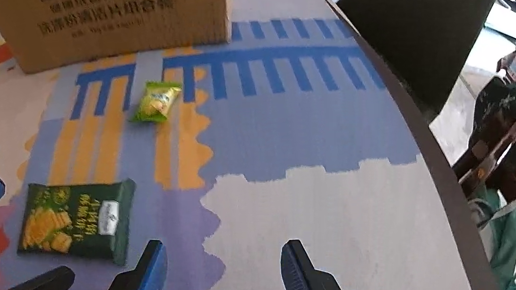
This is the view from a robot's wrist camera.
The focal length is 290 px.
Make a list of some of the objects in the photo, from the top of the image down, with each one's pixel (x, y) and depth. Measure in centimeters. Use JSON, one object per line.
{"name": "small green candy packet", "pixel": [158, 99], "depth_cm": 20.3}
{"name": "dark green snack packet", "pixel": [89, 220], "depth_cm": 15.7}

